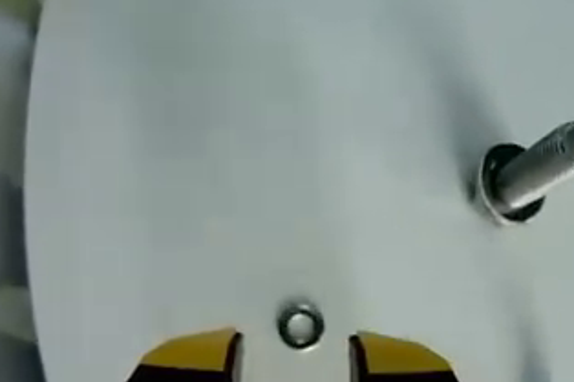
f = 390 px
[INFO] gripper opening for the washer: 0.019 m
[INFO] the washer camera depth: 0.148 m
